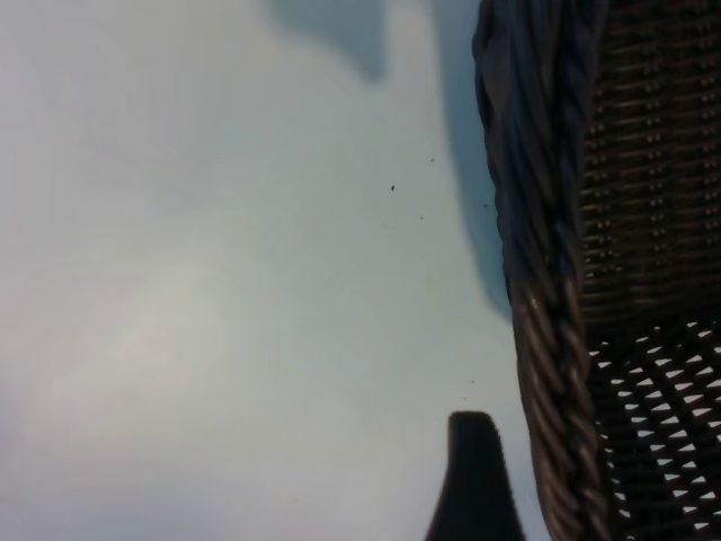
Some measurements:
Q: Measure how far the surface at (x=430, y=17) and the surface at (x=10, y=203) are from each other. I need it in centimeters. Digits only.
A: 17.1
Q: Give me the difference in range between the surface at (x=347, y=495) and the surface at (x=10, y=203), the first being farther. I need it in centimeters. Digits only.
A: 7.0
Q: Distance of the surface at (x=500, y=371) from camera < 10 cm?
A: No
